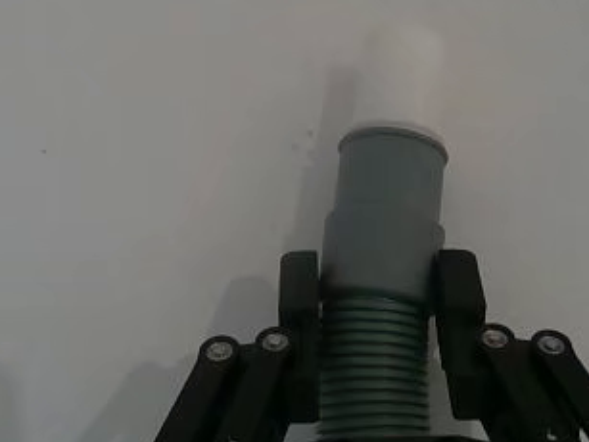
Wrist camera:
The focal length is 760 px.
1. Find which of the point at [37, 50] and the point at [386, 198] lies farther from the camera.
point at [37, 50]
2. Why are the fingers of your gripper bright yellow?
They aren't yellow; my gripper's fingers are black.
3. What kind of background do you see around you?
It's a plain, pale greyish-white surface with some soft shadows on it.
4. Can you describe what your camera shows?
My black gripper is holding a grey-green hose with a ribbed section and a smooth end, against a plain pale background with a whitish patch just past the hose's end.
